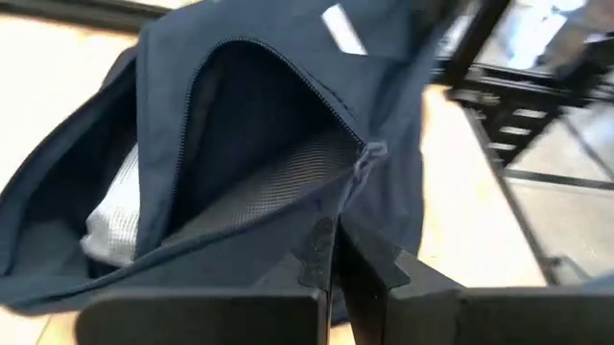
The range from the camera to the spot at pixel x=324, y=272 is 6.4 centimetres.
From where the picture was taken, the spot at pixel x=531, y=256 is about 33.5 centimetres away.
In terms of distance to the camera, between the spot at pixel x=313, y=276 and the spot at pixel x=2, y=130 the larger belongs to the spot at pixel x=2, y=130.
